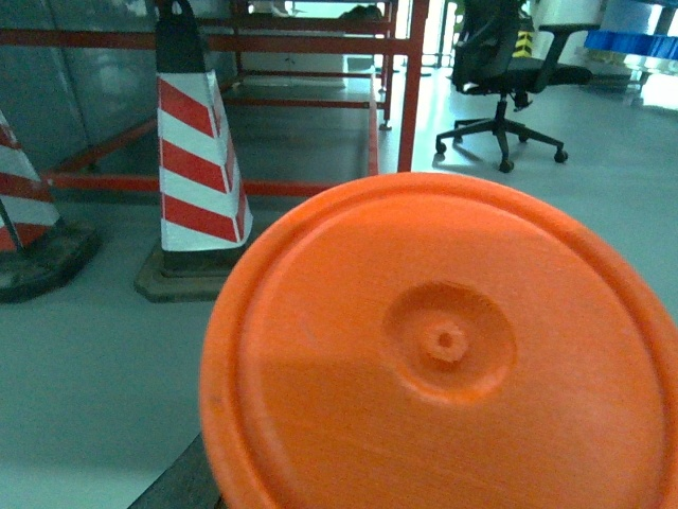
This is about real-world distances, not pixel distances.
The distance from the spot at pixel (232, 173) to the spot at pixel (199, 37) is 312 millimeters.
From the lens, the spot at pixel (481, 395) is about 71 millimeters away.
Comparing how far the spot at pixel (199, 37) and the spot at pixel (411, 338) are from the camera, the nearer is the spot at pixel (411, 338).
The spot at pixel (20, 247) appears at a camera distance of 1071 millimeters.
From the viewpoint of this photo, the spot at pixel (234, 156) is 1135 millimeters away.
